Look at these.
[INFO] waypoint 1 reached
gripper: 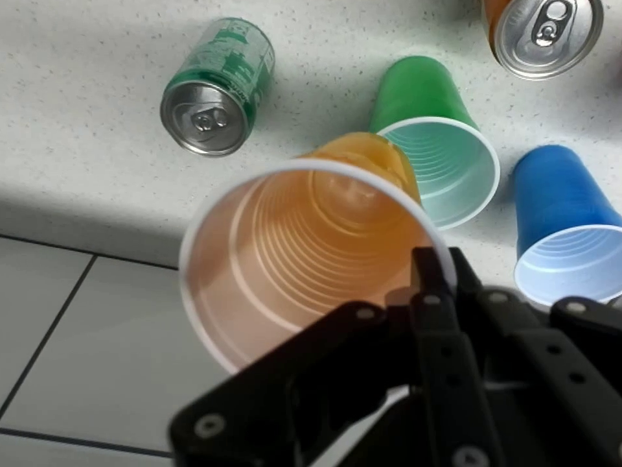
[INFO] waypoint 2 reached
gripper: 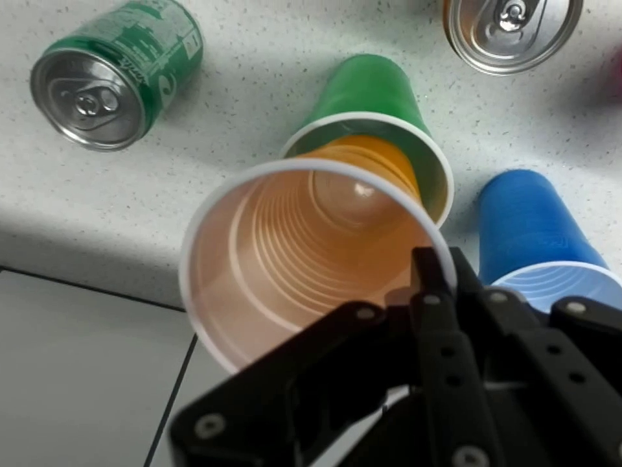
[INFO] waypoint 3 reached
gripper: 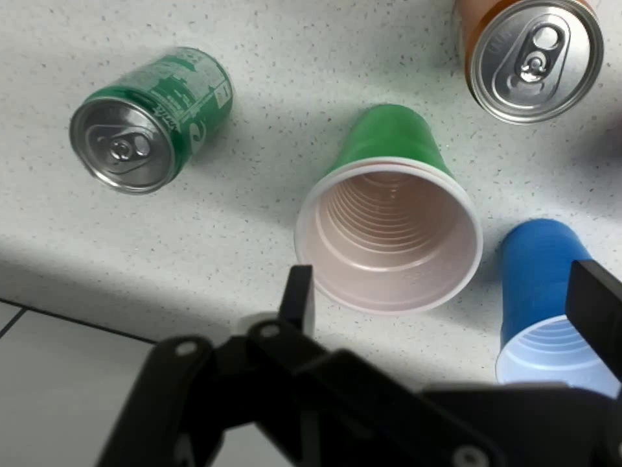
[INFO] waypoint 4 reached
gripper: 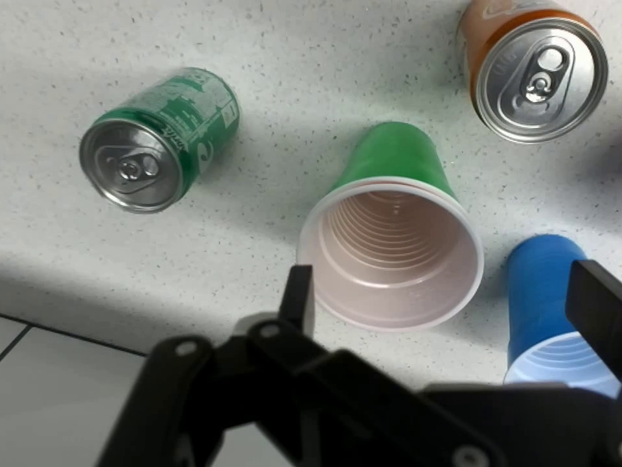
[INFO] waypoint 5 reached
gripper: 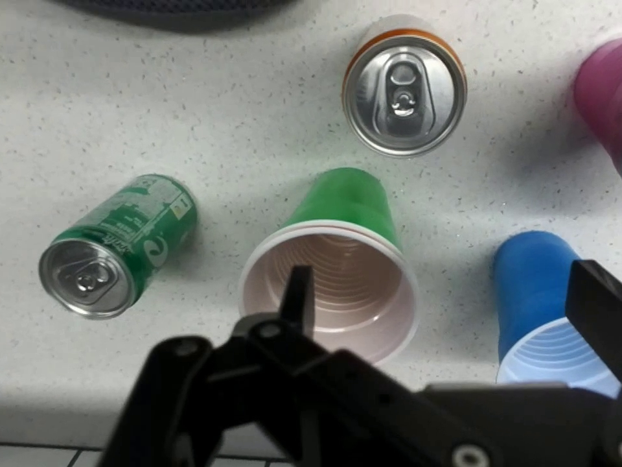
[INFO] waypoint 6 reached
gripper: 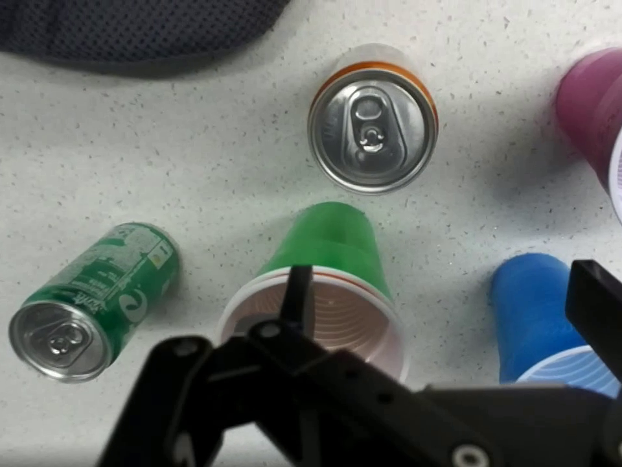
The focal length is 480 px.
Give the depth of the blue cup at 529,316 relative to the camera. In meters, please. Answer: The depth is 0.263 m.
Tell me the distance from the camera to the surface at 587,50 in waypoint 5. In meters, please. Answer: It's 0.274 m away.
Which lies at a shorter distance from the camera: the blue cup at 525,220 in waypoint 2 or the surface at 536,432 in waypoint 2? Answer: The closer one is the surface at 536,432 in waypoint 2.
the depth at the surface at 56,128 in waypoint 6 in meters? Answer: The camera is 0.331 m from the surface at 56,128 in waypoint 6.
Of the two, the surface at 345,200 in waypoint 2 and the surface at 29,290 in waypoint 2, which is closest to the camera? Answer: the surface at 345,200 in waypoint 2
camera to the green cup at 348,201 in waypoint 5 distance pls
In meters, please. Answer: It's 0.257 m away.
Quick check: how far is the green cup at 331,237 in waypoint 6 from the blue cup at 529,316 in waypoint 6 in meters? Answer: Looks like 0.123 m.
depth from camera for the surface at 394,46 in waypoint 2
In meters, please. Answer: Maybe 0.306 m.
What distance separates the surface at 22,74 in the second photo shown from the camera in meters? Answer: I'd estimate 0.366 m.
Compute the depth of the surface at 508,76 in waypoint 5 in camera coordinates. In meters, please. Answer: It's 0.289 m away.
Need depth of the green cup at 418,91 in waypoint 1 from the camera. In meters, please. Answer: It's 0.302 m away.
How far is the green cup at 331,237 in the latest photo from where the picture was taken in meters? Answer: 0.255 m, roughly.
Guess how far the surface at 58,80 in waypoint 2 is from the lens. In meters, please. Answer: The surface at 58,80 in waypoint 2 sits about 0.242 m away.
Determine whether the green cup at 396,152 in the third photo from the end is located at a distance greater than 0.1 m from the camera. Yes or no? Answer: Yes.
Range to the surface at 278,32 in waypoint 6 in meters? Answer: It's roughly 0.282 m from the lens.
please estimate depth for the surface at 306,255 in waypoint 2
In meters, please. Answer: I'd estimate 0.216 m.
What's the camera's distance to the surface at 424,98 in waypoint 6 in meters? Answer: I'd say 0.187 m.
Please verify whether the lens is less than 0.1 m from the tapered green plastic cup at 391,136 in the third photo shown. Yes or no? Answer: No.
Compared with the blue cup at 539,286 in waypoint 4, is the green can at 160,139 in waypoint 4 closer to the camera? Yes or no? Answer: Yes.
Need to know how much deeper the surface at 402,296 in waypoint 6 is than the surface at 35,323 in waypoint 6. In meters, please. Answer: The gap is 0.082 m.
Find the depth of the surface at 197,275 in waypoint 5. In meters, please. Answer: Roughly 0.404 m from the viewpoint.
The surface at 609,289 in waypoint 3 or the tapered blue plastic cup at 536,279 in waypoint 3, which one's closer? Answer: The surface at 609,289 in waypoint 3 is nearer.
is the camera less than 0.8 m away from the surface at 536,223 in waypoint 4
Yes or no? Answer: Yes.
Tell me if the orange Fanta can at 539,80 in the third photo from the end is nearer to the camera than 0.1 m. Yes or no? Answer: No.
